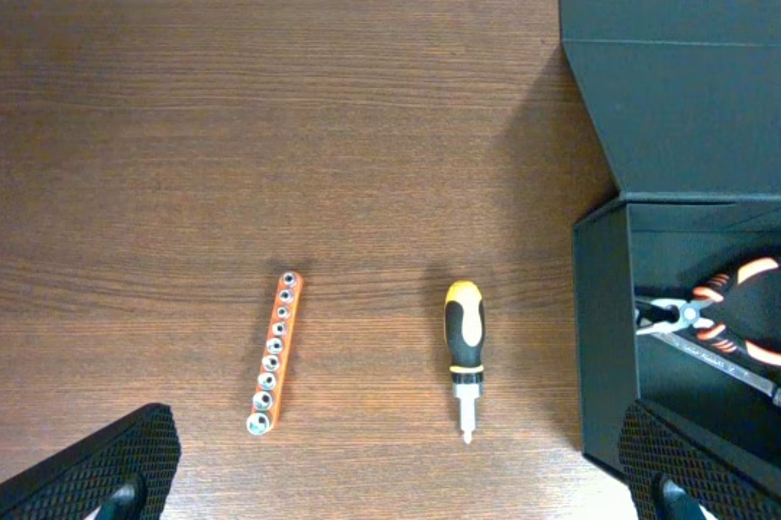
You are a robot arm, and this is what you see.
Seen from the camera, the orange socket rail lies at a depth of 35.0 cm.
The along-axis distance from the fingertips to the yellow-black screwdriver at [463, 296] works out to 22.8 cm.
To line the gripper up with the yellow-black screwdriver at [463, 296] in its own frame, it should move 4.5 cm to the right and 10.3 cm down.
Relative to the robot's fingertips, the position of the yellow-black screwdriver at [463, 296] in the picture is higher.
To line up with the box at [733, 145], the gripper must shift right.
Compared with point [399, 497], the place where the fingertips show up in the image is higher.
